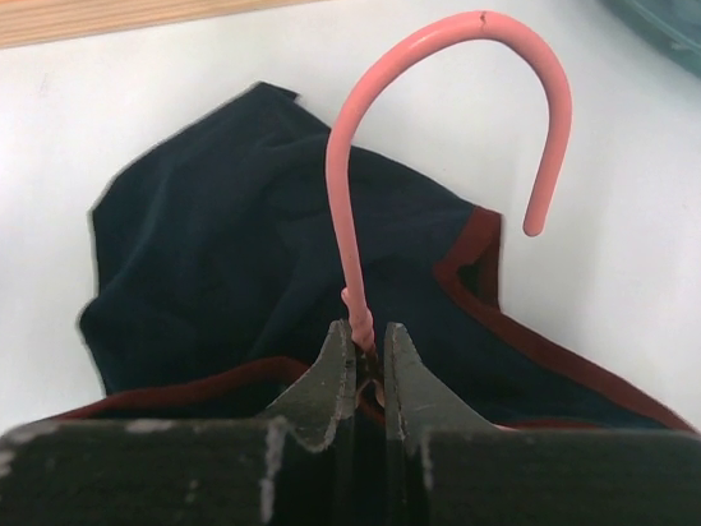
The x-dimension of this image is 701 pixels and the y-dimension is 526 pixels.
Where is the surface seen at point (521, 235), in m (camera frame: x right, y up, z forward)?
(0.128, 0.020, 0.367)

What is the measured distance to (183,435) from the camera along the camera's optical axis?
0.036 metres

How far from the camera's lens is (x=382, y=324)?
0.321 meters

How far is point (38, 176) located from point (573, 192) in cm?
45.6

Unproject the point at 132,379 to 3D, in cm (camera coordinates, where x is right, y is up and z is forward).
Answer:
(-15.1, -8.1, 35.1)

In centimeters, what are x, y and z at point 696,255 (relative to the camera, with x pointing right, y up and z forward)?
(24.6, 0.5, 33.9)

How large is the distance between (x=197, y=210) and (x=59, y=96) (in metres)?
0.246

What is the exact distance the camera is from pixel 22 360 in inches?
16.67

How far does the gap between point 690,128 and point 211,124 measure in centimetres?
35.5

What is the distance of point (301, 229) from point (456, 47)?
21.3 centimetres

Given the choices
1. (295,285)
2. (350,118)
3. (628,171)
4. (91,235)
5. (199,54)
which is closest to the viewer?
(350,118)

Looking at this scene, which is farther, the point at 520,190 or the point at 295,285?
the point at 520,190

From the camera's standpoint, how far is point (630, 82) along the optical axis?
0.377 meters

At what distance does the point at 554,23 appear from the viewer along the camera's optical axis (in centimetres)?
40.0

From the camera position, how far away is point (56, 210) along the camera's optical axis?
450 millimetres

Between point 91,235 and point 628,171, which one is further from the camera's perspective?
point 91,235

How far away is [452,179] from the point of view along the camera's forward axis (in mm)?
386

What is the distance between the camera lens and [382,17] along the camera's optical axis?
1.416 ft

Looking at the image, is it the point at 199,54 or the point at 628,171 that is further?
the point at 199,54

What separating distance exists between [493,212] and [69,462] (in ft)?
0.962

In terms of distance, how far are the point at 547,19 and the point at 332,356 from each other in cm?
39.8

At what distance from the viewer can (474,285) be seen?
34.0cm

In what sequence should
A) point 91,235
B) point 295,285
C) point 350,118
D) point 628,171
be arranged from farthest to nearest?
point 91,235, point 628,171, point 295,285, point 350,118
